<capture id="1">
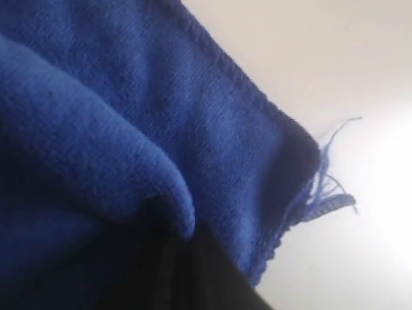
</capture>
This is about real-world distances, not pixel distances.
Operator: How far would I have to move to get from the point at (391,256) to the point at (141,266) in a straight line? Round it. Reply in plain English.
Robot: Somewhere around 5 inches.
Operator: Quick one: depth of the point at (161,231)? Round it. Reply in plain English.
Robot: Roughly 4 inches.
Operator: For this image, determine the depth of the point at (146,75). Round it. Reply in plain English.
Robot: Its depth is about 5 inches.
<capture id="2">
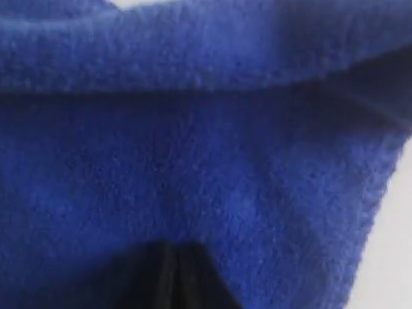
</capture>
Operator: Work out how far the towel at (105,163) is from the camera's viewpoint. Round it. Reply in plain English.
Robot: Depth: 4 inches.
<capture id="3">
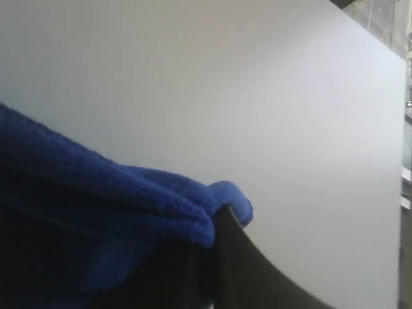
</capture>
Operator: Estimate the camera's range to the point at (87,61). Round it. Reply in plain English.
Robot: It's about 9 inches away.
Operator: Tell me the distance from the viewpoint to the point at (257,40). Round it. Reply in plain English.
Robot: Somewhere near 12 inches.
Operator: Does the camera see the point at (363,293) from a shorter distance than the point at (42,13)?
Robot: No
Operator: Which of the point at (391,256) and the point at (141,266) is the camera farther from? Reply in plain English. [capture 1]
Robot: The point at (391,256) is the farther one.
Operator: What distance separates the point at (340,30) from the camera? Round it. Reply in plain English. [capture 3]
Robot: Roughly 15 inches from the viewpoint.
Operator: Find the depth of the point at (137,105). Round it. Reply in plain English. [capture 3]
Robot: I'd say 9 inches.
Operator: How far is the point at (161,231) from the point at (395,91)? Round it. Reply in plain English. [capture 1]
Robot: It comes to 5 inches.
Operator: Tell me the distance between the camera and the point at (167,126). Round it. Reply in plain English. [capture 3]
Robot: Its depth is about 9 inches.
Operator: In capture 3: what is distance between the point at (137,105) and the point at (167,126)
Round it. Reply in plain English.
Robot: Looks like 1 inch.
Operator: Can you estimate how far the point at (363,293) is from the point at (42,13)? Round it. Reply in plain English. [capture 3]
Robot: It comes to 14 inches.
